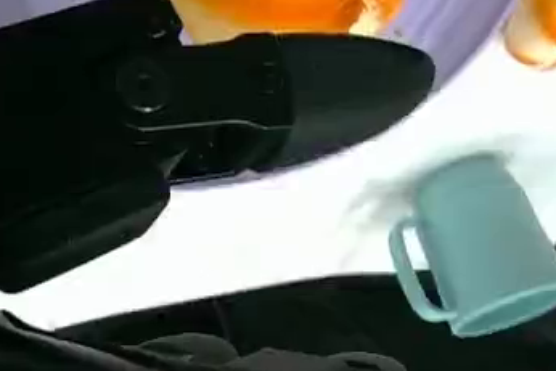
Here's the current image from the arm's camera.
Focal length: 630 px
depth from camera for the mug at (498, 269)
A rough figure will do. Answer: Roughly 37 centimeters from the viewpoint.
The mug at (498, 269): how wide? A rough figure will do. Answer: That'd be about 9 centimeters.
